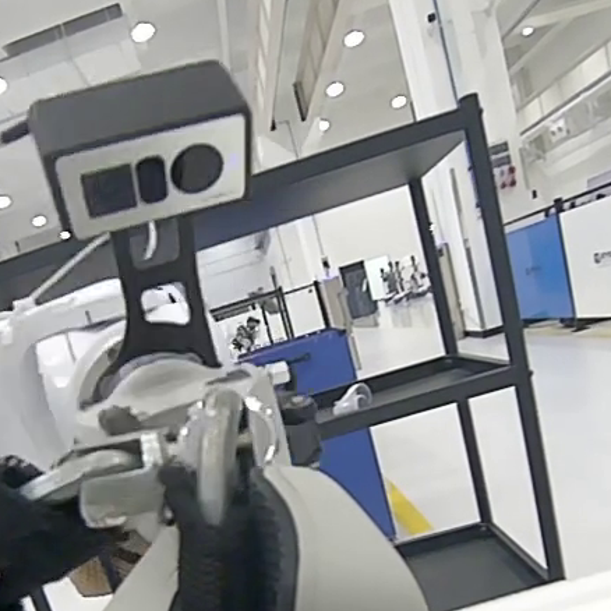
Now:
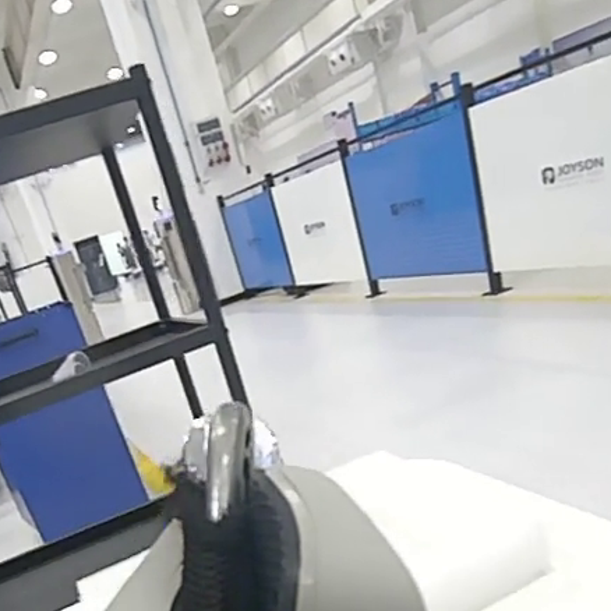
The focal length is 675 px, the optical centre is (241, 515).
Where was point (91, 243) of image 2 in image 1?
[356, 268]
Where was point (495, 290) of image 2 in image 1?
out of view
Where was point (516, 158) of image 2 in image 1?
out of view
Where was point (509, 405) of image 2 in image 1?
out of view
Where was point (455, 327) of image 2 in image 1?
out of view
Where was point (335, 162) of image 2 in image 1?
out of view
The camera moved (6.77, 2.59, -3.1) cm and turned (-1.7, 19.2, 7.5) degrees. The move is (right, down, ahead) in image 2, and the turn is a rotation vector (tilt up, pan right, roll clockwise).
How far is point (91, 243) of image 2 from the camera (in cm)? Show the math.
Same point in image 1: (356, 268)
Lens distortion: small
Corrected for the turn = (356, 268) rotated by (1.7, -19.2, -7.5) degrees = (93, 245)
Parallax in x = 93 - 91 = 2 px, too small to triangulate
Estimated depth ≈ 499.1 cm
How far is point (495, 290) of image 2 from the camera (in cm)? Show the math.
Same point in image 1: out of view, so can't triangulate
Estimated depth ≈ 391.2 cm
